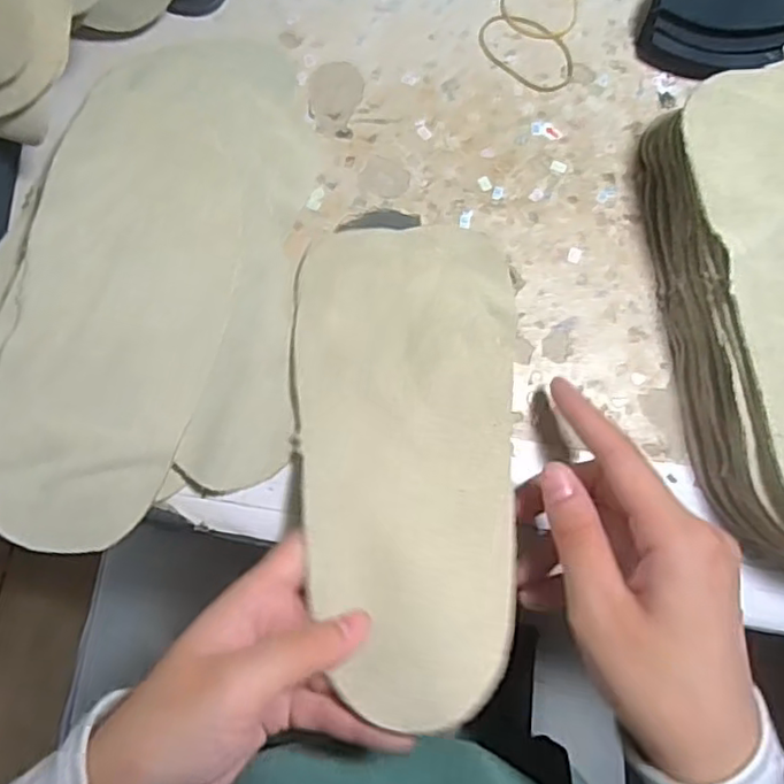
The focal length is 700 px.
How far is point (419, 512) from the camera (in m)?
0.29
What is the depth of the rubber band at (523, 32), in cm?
37.7
